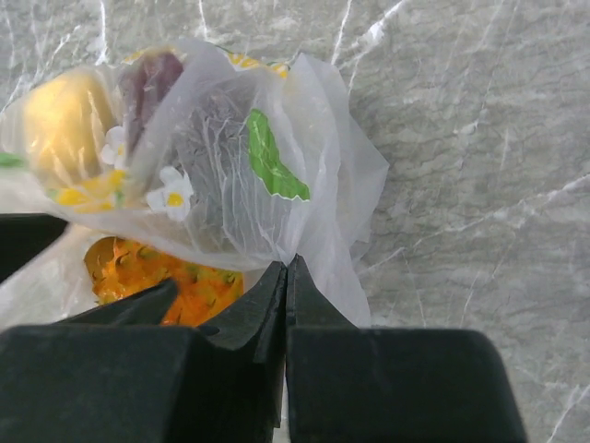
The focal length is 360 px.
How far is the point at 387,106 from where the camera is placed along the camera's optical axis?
10.96 inches

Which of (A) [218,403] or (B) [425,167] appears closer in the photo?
(A) [218,403]

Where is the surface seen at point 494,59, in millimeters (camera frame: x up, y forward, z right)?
(115, 257, 138)

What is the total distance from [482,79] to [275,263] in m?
0.222

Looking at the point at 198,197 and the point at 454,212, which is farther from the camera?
the point at 454,212

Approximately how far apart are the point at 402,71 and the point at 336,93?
5.3 centimetres

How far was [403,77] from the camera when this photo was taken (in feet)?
0.902

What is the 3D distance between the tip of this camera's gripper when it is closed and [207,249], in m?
0.065

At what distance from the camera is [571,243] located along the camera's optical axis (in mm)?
245

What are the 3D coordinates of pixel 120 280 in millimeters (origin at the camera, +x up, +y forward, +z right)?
(-38, 228, -115)

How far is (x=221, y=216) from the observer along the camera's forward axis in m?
0.195

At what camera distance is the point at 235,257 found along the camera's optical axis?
7.62 inches

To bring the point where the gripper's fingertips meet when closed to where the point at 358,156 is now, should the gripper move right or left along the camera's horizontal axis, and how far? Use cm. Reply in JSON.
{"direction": "right", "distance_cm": 4.8}

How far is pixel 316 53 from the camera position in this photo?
11.56 inches

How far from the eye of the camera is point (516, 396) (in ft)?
0.835

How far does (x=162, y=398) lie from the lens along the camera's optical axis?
0.030 m

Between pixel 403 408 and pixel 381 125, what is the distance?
271 mm

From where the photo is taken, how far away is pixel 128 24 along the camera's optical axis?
34.5cm

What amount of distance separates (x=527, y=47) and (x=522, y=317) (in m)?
0.190

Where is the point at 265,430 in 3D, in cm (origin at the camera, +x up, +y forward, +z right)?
(-4.6, 7.8, -0.8)

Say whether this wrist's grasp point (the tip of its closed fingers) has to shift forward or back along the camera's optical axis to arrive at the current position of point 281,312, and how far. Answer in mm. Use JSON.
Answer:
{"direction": "back", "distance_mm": 55}

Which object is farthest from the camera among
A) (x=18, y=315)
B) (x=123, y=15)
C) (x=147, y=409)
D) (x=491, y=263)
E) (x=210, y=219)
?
(x=18, y=315)

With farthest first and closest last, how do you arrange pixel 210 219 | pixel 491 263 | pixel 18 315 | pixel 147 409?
pixel 18 315
pixel 491 263
pixel 210 219
pixel 147 409

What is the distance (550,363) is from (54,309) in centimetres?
44.0

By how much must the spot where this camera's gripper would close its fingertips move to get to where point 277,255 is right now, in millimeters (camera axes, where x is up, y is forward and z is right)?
(1, 35, -7)
